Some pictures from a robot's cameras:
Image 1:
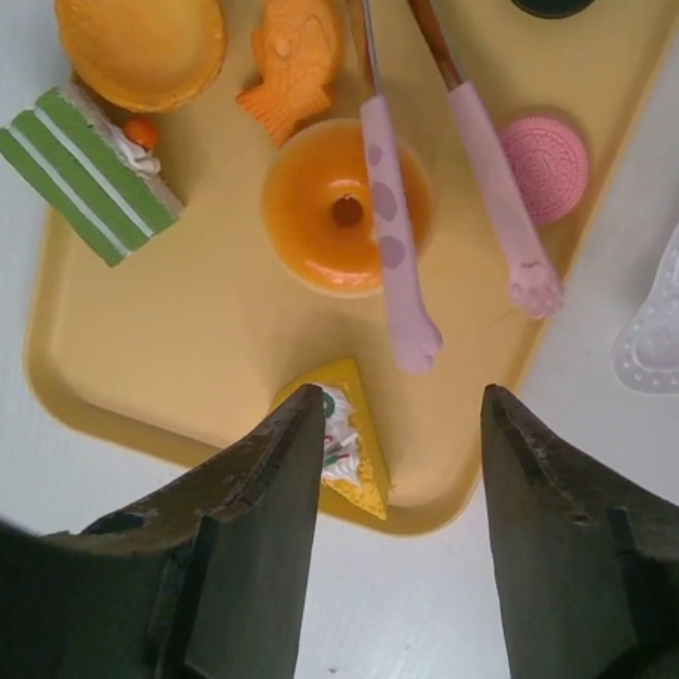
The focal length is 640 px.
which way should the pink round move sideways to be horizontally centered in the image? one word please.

left

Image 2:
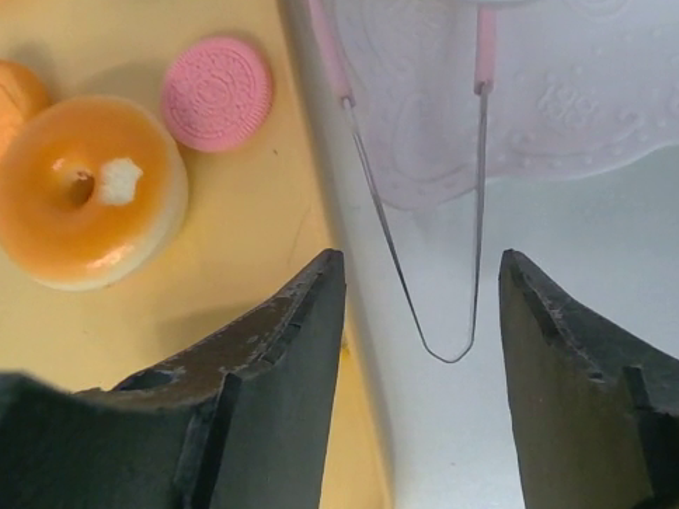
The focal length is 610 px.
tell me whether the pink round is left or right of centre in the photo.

left

